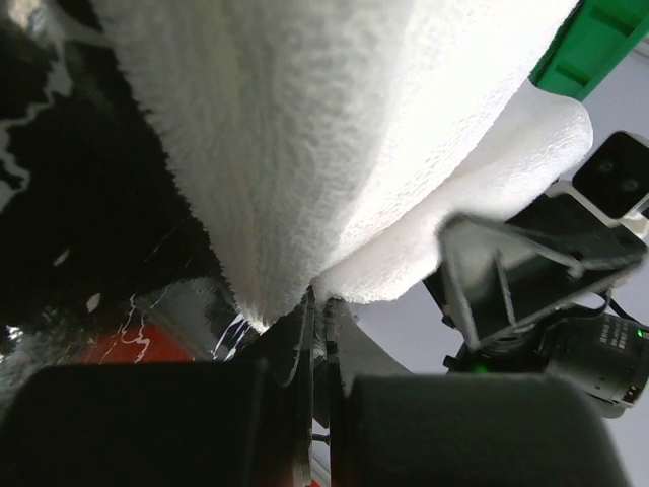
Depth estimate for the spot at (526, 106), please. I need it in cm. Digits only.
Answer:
16.4
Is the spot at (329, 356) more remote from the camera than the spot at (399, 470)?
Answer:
Yep.
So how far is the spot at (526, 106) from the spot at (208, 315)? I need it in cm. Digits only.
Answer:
15.1
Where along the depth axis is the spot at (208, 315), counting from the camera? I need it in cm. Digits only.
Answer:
12.0
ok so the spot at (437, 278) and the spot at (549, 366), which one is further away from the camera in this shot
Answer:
spot at (549, 366)
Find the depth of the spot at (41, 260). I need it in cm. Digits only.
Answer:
5.5
